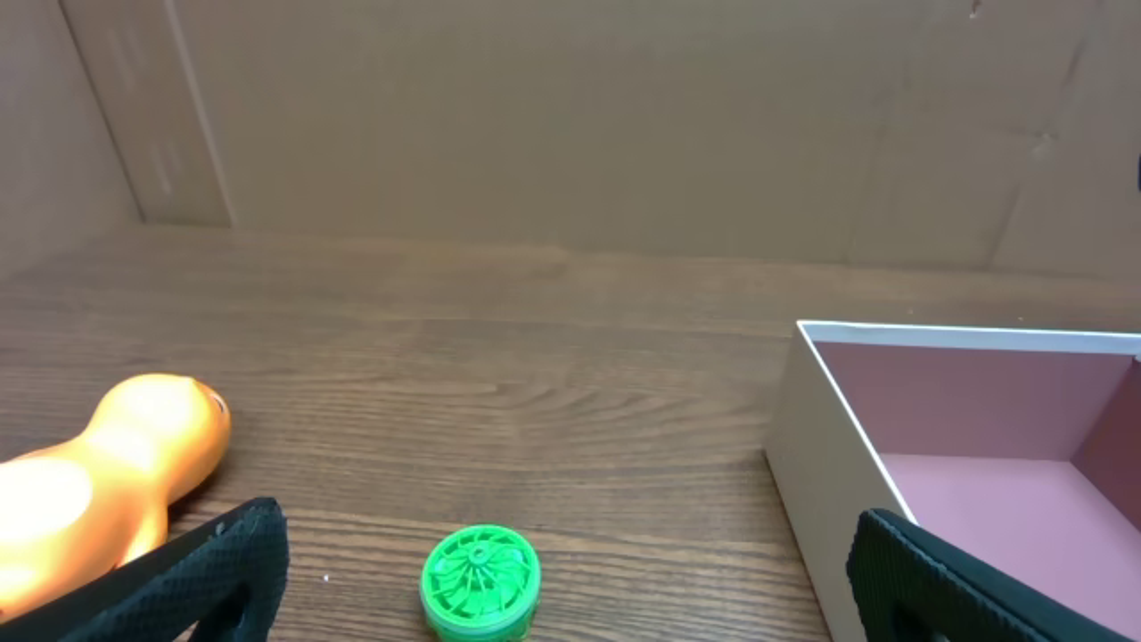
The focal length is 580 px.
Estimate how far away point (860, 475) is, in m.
0.230
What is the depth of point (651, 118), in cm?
53.8
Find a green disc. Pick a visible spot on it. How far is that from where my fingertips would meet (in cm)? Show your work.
Where the fingertips would meet: pixel (568, 527), depth ≈ 9.5 cm
Green disc: pixel (482, 578), depth ≈ 24.2 cm
Ahead = object depth − fingertip depth = 24.2 − 9.5 = 14.7 cm
Right of the fingertips ≈ -3.8 cm
Down from the fingertips ≈ 7.4 cm
Distance = √(ahead² + right² + down²) = √(14.7² + (-3.8)² + 7.4²) = 16.9 cm
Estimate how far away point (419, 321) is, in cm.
47.3
